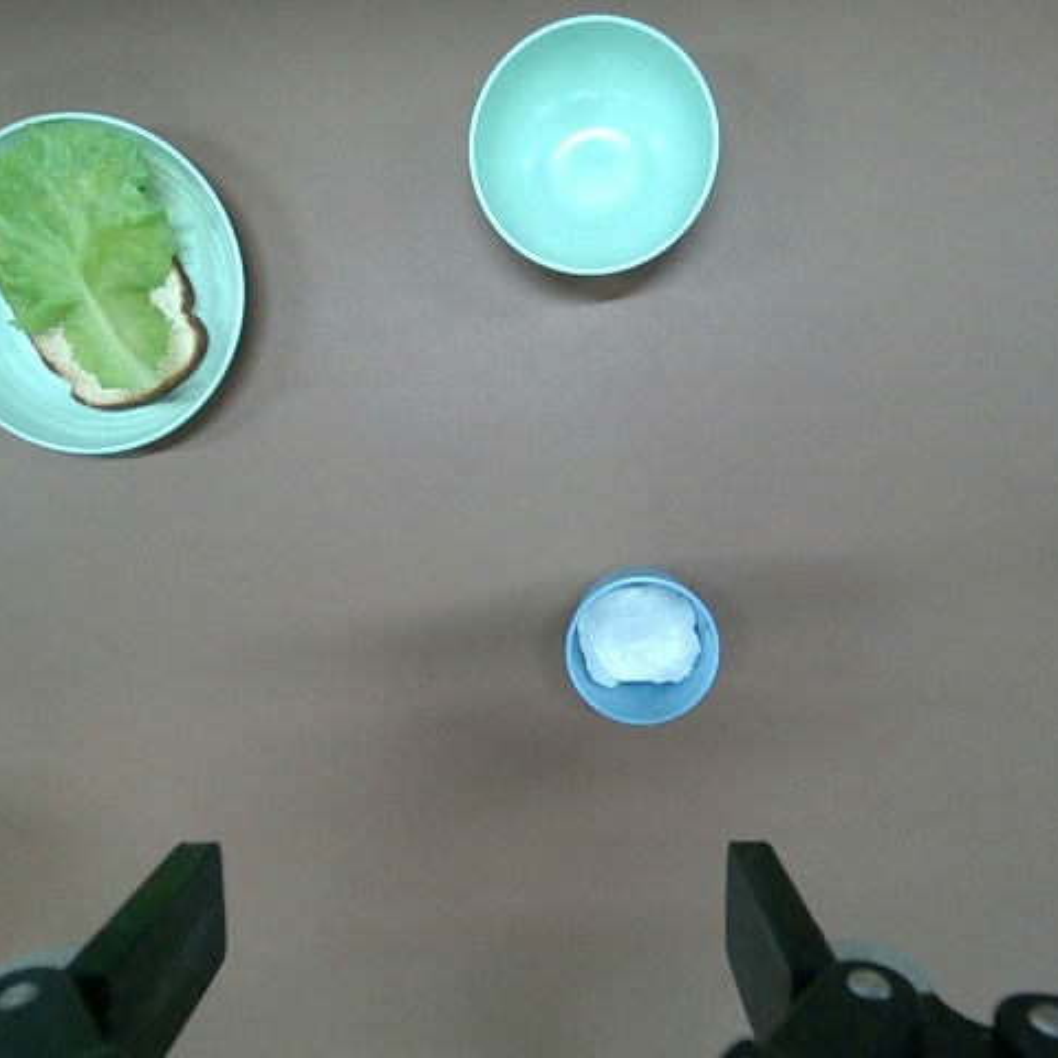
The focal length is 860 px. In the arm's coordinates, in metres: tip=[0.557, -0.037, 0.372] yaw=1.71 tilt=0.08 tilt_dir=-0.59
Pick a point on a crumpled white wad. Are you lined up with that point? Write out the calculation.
Crumpled white wad: pixel (642, 646)
Where the gripper would land: (548, 547)
Gap right in the picture ≈ 0.055 m
Gap up in the picture ≈ -0.047 m
Picture right, in the arm's axes = (cos(yaw), sin(yaw)) = (cos(1.71), sin(1.71)) = (-0.139, 0.990)
Picture up, in the arm's axes = (-sin(yaw), cos(yaw)) = (-0.990, -0.139)
Move = gap right × picture right + gap up × picture up = 0.055 × (-0.139, 0.990) + (-0.047) × (-0.990, -0.139) = (0.039, 0.061) m
New position = tip + move = (0.557, -0.037) + (0.039, 0.061) = (0.596, 0.024) m
Distance to move = √(0.039² + 0.061²) = 0.072 m
Lined up (within 0.02 m)? 0.072 ≥ 0.02, so no
